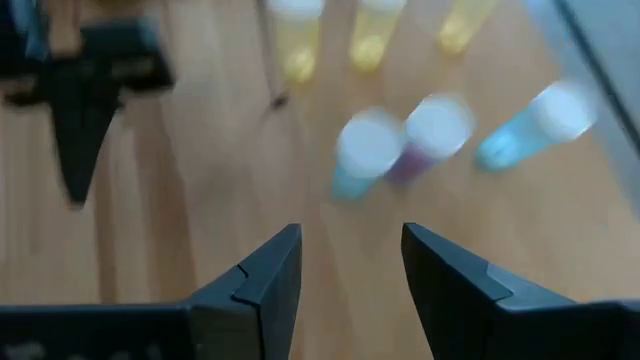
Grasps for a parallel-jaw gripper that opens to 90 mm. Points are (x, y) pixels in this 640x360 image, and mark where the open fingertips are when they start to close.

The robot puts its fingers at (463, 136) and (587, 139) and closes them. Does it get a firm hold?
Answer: Yes

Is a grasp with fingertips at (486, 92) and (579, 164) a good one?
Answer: Yes

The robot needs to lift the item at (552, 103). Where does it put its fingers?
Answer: [[497, 103], [555, 172]]

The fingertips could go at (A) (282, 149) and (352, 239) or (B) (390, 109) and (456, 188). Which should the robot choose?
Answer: B

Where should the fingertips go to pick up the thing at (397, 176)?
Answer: [[304, 137], [472, 174]]

